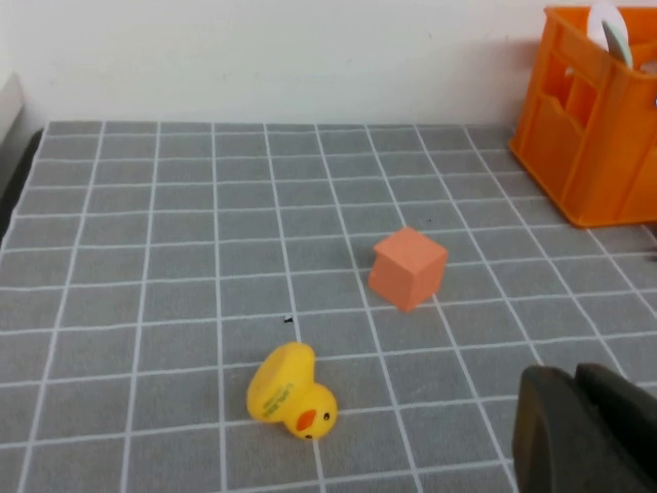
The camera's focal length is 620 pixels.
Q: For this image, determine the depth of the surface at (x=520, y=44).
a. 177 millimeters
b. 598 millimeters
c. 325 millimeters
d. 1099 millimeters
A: b
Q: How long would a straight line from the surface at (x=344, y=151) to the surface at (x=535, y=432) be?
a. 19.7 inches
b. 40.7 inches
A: a
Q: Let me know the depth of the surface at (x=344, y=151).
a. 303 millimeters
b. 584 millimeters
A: b
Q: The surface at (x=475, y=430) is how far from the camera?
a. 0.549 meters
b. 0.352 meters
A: b
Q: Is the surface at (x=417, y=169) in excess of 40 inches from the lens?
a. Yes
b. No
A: b
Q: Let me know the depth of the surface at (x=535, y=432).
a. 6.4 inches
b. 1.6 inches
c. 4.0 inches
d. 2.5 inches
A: c
